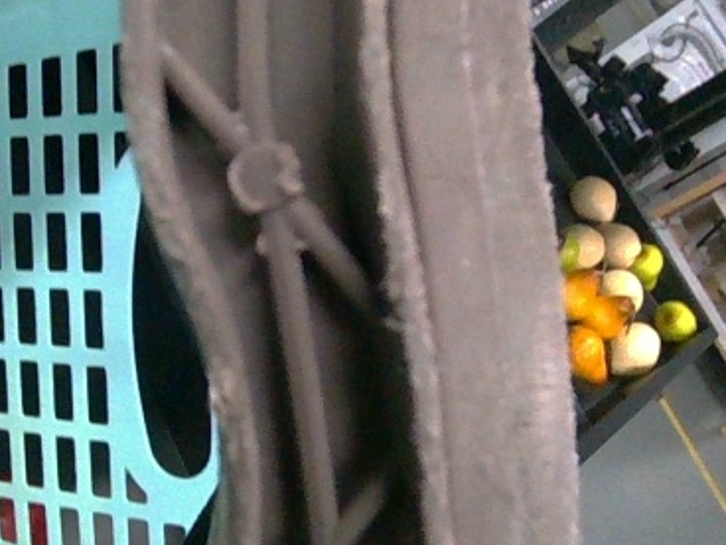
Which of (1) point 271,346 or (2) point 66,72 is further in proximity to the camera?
(2) point 66,72

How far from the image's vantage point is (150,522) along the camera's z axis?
26.8cm

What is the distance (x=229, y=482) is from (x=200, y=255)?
0.068 feet

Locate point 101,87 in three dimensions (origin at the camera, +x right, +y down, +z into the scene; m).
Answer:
(-0.087, -0.061, 0.254)

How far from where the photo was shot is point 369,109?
0.244ft

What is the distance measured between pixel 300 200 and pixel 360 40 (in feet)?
0.052

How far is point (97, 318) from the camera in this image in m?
0.276

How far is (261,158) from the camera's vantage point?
0.071 metres

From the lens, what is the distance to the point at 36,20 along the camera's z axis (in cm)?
25.7

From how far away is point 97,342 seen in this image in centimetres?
27.5

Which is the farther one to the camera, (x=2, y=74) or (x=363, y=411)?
(x=2, y=74)

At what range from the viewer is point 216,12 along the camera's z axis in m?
0.071

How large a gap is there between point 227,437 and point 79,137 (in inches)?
8.55

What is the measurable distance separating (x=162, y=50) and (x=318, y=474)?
0.041m

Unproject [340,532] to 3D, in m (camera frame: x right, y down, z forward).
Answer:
(-0.002, 0.025, 0.075)

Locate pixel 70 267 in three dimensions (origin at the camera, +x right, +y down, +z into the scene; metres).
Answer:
(-0.105, -0.002, 0.272)

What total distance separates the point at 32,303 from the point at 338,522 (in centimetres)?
24.0

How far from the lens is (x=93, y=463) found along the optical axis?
0.912 feet

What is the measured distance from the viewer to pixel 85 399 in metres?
0.276

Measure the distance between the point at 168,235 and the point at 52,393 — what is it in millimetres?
238

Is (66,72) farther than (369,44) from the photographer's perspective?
Yes
